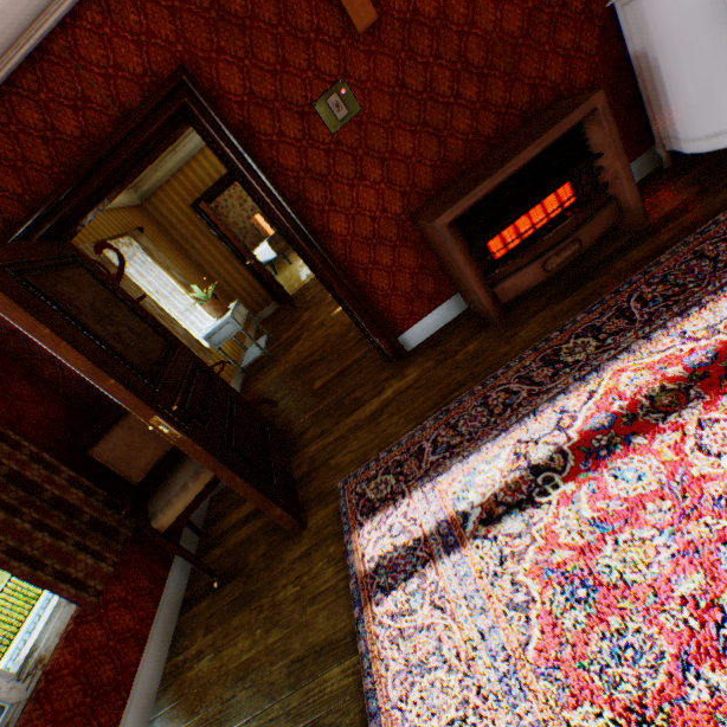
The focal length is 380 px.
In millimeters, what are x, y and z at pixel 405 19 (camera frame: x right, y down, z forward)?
(256, -2112, 2294)

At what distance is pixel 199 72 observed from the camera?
2.24m

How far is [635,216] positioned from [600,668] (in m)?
2.59

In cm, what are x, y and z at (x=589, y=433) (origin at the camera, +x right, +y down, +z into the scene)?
(100, 31, 171)

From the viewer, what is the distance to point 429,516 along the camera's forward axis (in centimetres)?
191

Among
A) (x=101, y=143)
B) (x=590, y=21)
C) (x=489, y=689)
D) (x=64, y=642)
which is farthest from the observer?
(x=590, y=21)

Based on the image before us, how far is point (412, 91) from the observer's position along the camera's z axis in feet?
8.07

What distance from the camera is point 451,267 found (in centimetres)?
268

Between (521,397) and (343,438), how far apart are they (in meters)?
1.37

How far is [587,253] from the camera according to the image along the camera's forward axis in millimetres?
2645

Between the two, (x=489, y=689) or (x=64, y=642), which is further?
(x=64, y=642)

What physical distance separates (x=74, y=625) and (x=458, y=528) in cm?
218

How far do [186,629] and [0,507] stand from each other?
1.32 meters

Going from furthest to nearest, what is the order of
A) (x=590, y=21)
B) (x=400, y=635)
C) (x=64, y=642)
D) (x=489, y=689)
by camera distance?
(x=590, y=21) > (x=64, y=642) > (x=400, y=635) > (x=489, y=689)

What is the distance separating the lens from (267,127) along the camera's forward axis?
7.92 feet

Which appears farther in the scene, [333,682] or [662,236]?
[662,236]

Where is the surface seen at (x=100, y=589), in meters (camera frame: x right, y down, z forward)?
(-1.56, 1.33, 2.24)

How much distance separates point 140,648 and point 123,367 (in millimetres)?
1731

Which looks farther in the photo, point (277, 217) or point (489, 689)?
point (277, 217)

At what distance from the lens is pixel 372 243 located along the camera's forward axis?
112 inches

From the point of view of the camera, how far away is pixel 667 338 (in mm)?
1791

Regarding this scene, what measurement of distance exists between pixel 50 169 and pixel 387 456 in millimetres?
2781

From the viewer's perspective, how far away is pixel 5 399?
253 cm
